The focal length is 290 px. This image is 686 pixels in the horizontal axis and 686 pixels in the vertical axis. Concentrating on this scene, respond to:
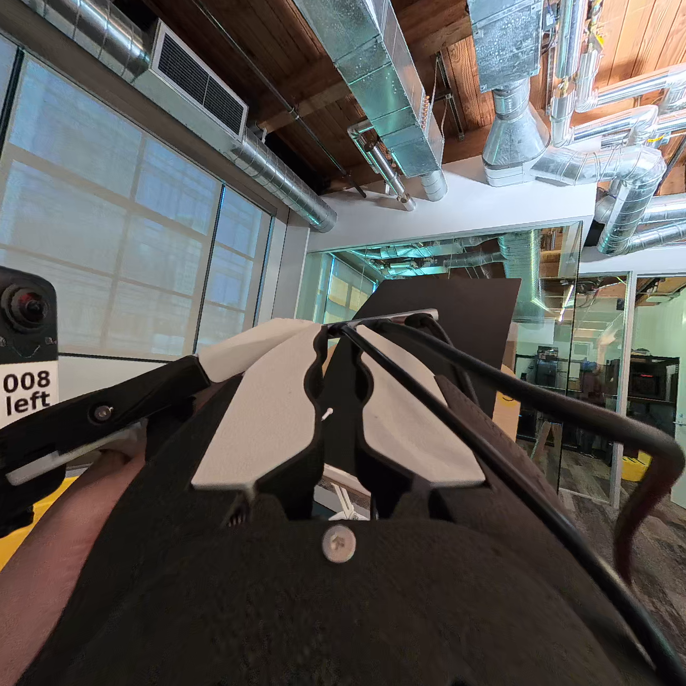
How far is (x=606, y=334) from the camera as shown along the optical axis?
12.244 feet

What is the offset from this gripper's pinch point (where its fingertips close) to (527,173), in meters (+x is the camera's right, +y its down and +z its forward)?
(1.532, -1.400, 2.237)

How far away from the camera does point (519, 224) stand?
248.8cm

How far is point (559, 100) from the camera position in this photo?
5.883 feet

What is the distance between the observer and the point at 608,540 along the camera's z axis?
2.169 m

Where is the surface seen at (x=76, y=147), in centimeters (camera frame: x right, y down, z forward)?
(-205.3, -151.1, 221.9)

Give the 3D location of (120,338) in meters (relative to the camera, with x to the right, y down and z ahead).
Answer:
(-1.980, -0.040, 2.566)

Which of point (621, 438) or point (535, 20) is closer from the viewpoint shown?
point (621, 438)

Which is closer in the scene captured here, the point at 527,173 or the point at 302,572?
the point at 302,572

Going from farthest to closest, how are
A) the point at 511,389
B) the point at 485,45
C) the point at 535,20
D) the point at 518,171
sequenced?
the point at 518,171, the point at 485,45, the point at 535,20, the point at 511,389

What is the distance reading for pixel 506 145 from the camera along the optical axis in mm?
2184

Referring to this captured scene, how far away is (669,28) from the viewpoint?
1.858 m

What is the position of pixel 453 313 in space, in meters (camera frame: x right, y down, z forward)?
(0.200, -0.054, 0.523)

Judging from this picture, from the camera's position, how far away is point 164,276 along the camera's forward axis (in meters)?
2.822

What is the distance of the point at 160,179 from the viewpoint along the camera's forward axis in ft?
8.891

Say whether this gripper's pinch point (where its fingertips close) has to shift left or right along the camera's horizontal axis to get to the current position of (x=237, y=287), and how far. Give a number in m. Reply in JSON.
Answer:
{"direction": "left", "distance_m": 1.282}

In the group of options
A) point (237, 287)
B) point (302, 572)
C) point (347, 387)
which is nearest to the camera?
point (302, 572)

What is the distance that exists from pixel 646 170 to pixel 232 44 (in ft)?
9.560

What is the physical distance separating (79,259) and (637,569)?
451.6 centimetres

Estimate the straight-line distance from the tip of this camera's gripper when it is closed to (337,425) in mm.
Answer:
362

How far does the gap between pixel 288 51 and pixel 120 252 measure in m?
2.188

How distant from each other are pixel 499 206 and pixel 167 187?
311.3 cm

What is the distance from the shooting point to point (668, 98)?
1880 mm

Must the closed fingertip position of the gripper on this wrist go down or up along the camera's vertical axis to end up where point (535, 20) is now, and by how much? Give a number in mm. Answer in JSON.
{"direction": "up", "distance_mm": 1593}

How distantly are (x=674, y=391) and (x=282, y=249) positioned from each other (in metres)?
5.944

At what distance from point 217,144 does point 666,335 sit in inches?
232.10

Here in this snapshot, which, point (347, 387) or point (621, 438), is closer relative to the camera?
point (621, 438)
